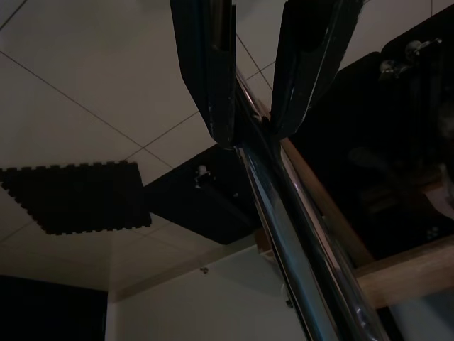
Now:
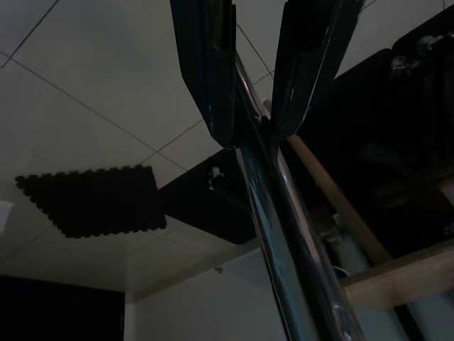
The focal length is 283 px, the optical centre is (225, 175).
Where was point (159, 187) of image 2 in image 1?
[144, 184]
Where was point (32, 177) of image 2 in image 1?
[11, 170]
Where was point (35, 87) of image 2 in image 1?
[15, 76]
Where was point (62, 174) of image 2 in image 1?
[43, 168]
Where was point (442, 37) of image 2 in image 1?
[429, 42]
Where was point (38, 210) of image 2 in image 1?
[17, 205]
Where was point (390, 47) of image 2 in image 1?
[379, 51]
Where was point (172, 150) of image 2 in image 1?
[159, 146]
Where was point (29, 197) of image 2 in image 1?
[7, 190]
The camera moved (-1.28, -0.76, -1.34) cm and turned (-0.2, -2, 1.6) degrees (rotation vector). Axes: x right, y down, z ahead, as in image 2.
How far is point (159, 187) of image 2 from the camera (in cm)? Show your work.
Same point in image 1: (144, 184)
Lens distortion: small
With the camera's turn undone = (144, 184) rotated by (0.2, 2, -1.6) degrees = (155, 185)
Disparity in x = 155 - 159 = -4 px, too small to triangulate
Estimated depth ≈ 120.9 cm
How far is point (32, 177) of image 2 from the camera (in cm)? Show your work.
Same point in image 1: (11, 170)
Lens distortion: small
With the camera's turn undone = (11, 170) rotated by (0.2, 2, -1.6) degrees = (26, 175)
Disparity in x = 26 - 32 = -6 px, too small to triangulate
Estimated depth ≈ 103.0 cm
